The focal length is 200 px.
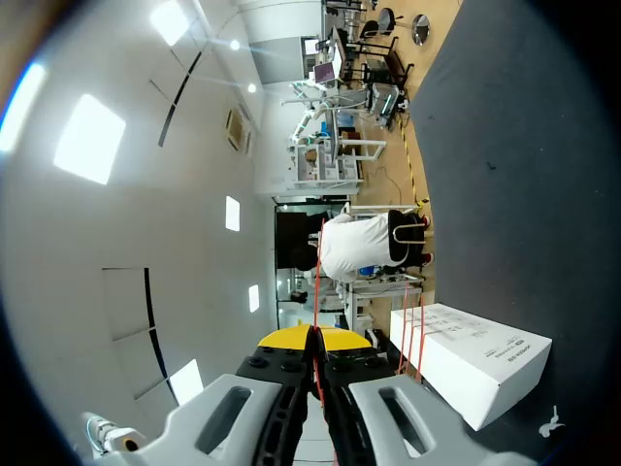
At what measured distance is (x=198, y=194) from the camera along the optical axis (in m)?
2.437

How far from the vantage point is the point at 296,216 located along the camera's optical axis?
7.253ft

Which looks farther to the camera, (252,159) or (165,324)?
(252,159)

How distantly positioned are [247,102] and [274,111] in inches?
40.62

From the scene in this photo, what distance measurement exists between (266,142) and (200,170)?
2694 mm

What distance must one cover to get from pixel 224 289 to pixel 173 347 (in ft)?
5.218

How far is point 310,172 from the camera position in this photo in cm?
452.4

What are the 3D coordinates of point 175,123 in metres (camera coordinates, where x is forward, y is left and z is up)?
(1.689, 1.633, 1.321)

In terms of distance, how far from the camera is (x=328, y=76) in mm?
1626

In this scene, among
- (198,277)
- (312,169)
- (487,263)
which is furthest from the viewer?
(312,169)

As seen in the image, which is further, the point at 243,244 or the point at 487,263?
the point at 243,244

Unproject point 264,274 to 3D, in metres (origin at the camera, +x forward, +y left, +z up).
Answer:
(5.564, 1.434, -1.033)

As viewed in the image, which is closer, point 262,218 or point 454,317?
point 454,317

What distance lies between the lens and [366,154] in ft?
11.391

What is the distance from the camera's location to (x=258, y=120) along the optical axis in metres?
4.518

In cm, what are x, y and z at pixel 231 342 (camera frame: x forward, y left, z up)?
(317.4, 154.1, -192.0)

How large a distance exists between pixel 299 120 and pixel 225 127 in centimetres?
221.4

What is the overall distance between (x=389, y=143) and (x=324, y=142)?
2466mm

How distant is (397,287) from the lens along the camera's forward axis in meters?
1.893

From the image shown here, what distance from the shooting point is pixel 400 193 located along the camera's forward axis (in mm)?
2313

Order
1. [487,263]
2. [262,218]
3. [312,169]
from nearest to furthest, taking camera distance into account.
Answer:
[487,263] → [312,169] → [262,218]

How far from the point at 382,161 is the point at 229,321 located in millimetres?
3723

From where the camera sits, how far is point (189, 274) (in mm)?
2214
